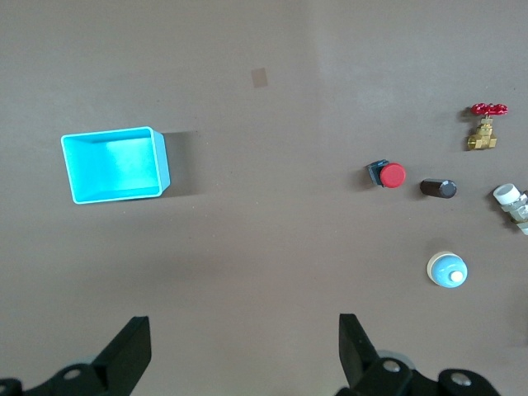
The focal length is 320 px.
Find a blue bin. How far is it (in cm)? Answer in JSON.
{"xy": [112, 165], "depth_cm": 56.1}
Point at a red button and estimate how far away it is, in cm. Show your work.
Position in the image: (393, 173)
Endpoints: (380, 175), (405, 175)
Span in the image = 405 - 380 = 25 px
True span ≈ 3.8 cm
Depth = focal length · true span / span in the image = 320 · 3.8 / 25 = 48.6 cm
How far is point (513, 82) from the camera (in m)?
0.53
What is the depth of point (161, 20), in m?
0.52
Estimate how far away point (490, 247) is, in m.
0.58
